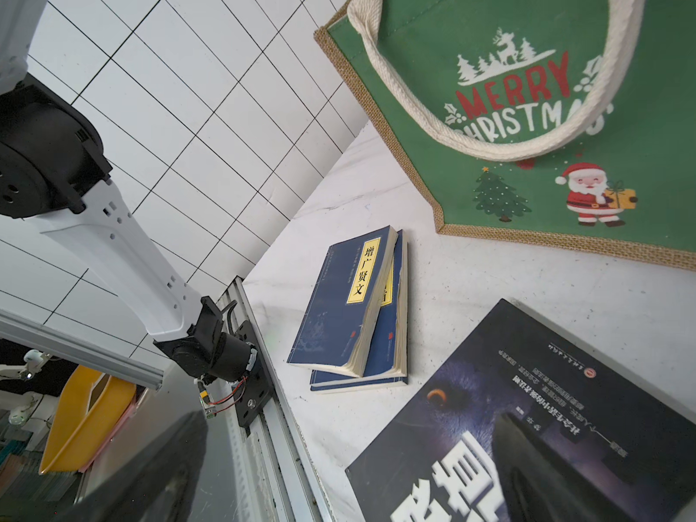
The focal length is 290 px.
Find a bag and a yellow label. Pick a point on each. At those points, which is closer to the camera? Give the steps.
Bag: pixel (657, 147), depth ~ 17.1 cm
Yellow label: pixel (369, 247), depth ~ 40.2 cm
Compare the depths: 17.1 < 40.2
Answer: bag
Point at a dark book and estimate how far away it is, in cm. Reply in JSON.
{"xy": [526, 436], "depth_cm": 8.0}
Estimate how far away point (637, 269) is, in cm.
22.9
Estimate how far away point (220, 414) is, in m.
0.48
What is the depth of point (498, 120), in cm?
22.2
